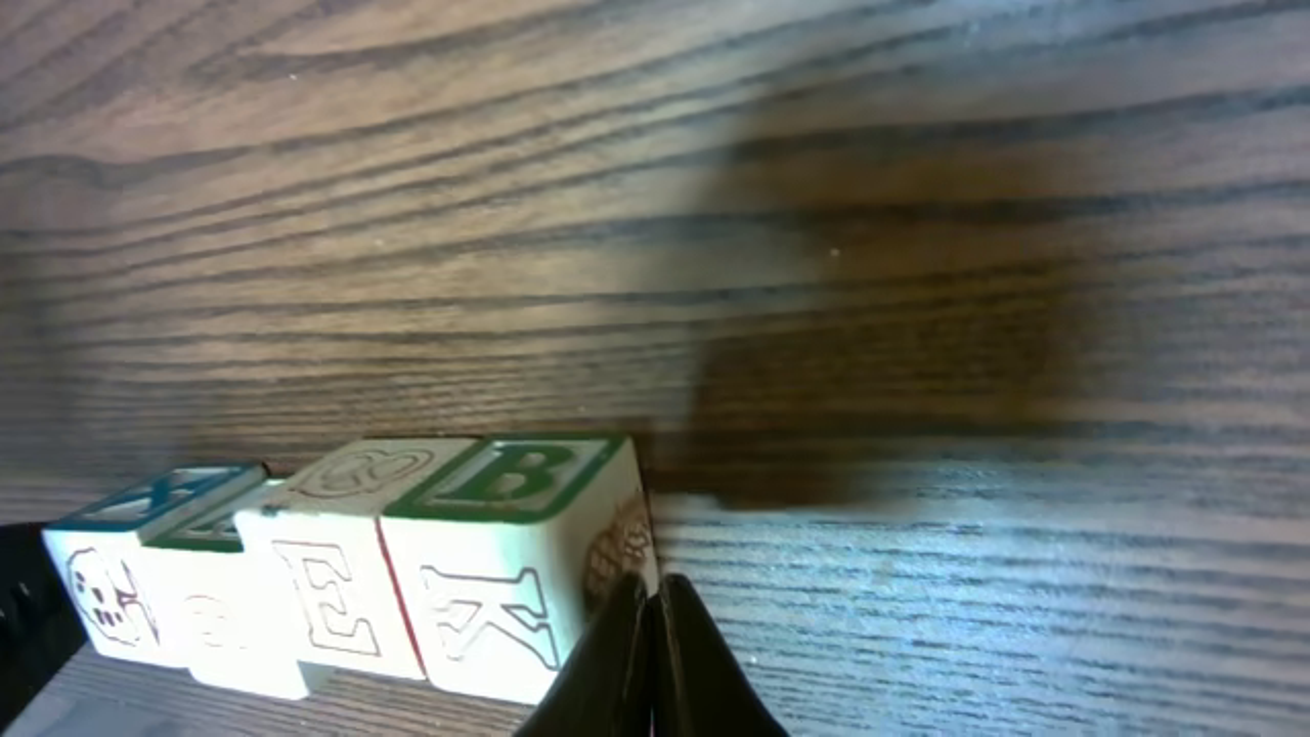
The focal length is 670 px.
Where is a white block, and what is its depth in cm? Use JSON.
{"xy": [516, 535], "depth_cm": 8.6}
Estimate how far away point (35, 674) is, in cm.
13.2
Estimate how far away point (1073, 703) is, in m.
0.099
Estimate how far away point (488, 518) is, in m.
0.089
